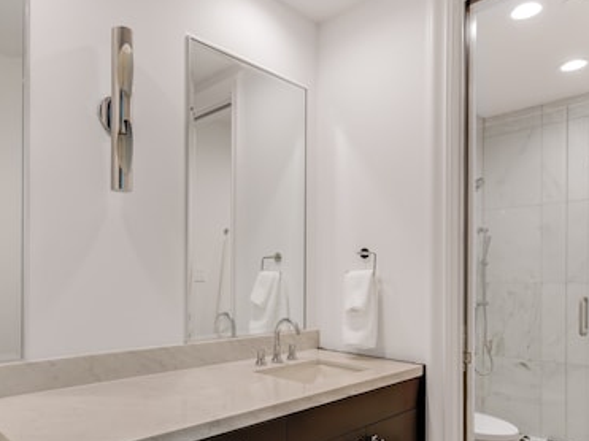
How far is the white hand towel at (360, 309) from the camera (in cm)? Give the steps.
Edge pixels: (360, 269), (360, 349)
Actual size ≈ 35.6 cm
Size in pixels = 349 - 269 = 80 px
Focal length ≈ 460 px
Distance = focal length · actual size / size in pixels = 460 · 35.6 / 80 = 204.7 cm
